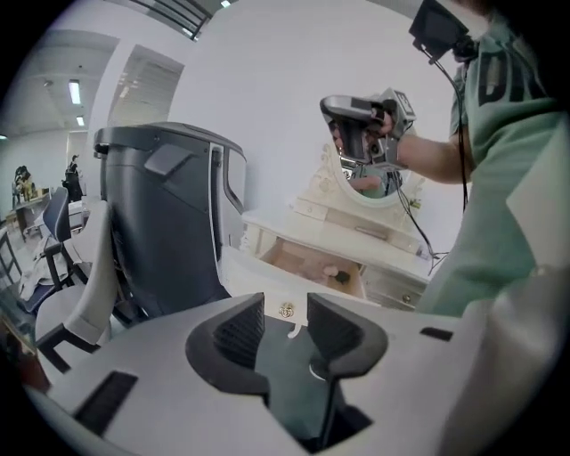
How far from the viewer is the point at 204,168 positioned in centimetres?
44.0

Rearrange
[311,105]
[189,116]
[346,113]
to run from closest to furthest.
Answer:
1. [346,113]
2. [311,105]
3. [189,116]

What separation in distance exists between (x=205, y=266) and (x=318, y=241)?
52.5 centimetres

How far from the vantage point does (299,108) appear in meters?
0.670

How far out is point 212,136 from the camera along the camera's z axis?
442mm

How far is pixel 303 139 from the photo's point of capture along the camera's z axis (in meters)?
0.725

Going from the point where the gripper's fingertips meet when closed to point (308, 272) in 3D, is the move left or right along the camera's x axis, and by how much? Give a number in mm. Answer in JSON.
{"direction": "right", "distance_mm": 85}

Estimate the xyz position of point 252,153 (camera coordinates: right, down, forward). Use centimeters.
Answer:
(-22.5, -52.5, 86.5)

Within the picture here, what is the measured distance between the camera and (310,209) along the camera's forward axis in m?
0.703

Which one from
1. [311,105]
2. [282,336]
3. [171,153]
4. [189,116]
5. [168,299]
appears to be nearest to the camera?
[171,153]

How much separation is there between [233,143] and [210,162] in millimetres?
214

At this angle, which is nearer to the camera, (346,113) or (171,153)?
(346,113)

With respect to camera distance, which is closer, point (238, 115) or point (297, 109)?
point (297, 109)

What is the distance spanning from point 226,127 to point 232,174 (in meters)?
0.643

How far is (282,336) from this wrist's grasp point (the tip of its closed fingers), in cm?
95.5

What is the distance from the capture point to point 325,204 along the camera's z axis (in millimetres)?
675

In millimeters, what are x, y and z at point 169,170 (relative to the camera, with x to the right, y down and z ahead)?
(-331, -167, 302)

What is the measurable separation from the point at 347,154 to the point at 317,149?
594 millimetres

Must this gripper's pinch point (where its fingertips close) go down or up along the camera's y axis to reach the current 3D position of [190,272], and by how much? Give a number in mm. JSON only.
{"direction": "down", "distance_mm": 139}

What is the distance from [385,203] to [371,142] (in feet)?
2.050

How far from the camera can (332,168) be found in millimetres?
715

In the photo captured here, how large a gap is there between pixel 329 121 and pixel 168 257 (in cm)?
63.2

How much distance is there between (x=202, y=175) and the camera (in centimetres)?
44.2

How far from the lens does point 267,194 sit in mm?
908

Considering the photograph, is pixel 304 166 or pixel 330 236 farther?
pixel 304 166

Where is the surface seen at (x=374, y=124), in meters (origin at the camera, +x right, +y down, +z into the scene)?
(0.155, -0.180, 0.172)

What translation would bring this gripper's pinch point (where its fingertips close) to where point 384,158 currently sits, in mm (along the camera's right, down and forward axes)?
(166, -174, 77)
